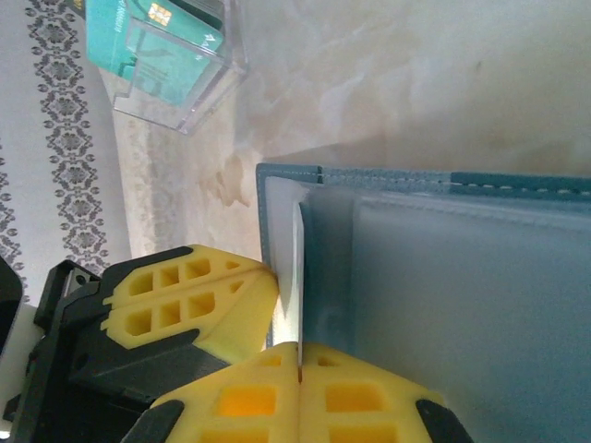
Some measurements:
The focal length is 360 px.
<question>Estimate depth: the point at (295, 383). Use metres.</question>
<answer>0.070 metres or so.</answer>
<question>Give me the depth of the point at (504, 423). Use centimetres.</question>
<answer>It's about 7.6 centimetres away.</answer>
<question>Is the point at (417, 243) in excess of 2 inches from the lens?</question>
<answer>Yep.</answer>
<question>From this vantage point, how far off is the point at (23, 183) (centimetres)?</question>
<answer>Estimated at 61.0 centimetres.</answer>
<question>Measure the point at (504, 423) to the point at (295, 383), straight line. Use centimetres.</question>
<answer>It comes to 4.6 centimetres.</answer>
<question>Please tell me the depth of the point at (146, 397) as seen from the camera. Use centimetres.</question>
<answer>Approximately 13.4 centimetres.</answer>
